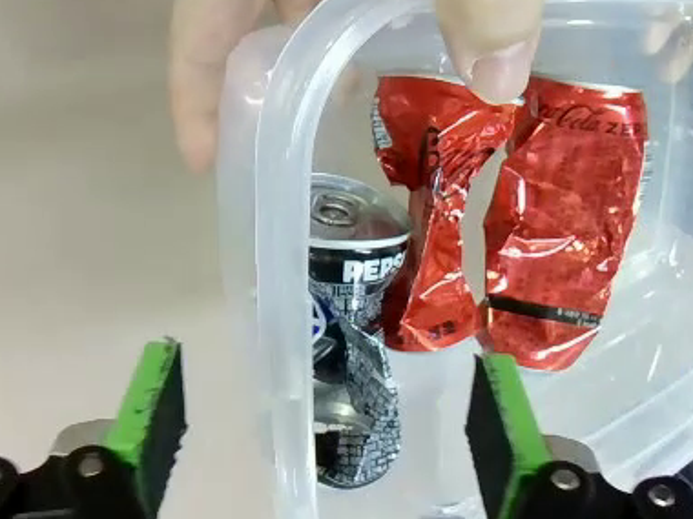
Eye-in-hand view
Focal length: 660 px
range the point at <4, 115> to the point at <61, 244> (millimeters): 82
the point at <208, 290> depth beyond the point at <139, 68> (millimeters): 74
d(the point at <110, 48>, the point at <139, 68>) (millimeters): 20
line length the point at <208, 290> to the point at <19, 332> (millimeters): 122
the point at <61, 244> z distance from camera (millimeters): 352
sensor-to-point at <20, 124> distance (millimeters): 317
